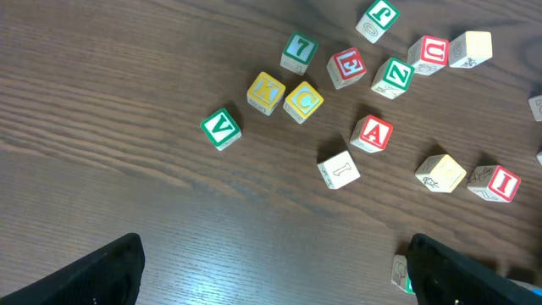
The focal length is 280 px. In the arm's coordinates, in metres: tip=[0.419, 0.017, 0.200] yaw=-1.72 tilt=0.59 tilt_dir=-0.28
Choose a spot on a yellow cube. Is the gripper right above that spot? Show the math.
Yellow cube: at (303, 101)
Spot straight below the gripper: (255, 209)
Error right in the image ≈ 0.046 m
Error up in the image ≈ 0.111 m
Image right, in the arm's axes = (cos(yaw), sin(yaw)) = (cos(-1.72), sin(-1.72)) = (-0.149, -0.989)
Image up, in the arm's axes = (-sin(yaw), cos(yaw)) = (0.989, -0.149)
Move = error right · image right + error up · image up = 0.046 · (-0.149, -0.989) + 0.111 · (0.989, -0.149) = (0.103, -0.062) m
New position = tip + move = (0.419, 0.017) + (0.103, -0.062) = (0.522, -0.045) m
Distance to move = √(0.103² + (-0.062)²) = 0.120 m
Lined up (within 0.02 m)? 0.120 ≥ 0.02, so no
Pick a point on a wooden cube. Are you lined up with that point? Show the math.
Wooden cube: at (441, 174)
Spot straight below the gripper: (255, 209)
Error right in the image ≈ 0.191 m
Error up in the image ≈ 0.038 m
Image right, in the arm's axes = (cos(yaw), sin(yaw)) = (cos(-1.72), sin(-1.72)) = (-0.149, -0.989)
Image up, in the arm's axes = (-sin(yaw), cos(yaw)) = (0.989, -0.149)
Move = error right · image right + error up · image up = 0.191 · (-0.149, -0.989) + 0.038 · (0.989, -0.149) = (0.009, -0.195) m
New position = tip + move = (0.419, 0.017) + (0.009, -0.195) = (0.428, -0.178) m
Distance to move = √(0.009² + (-0.195)²) = 0.195 m
Lined up (within 0.02 m)? 0.195 ≥ 0.02, so no
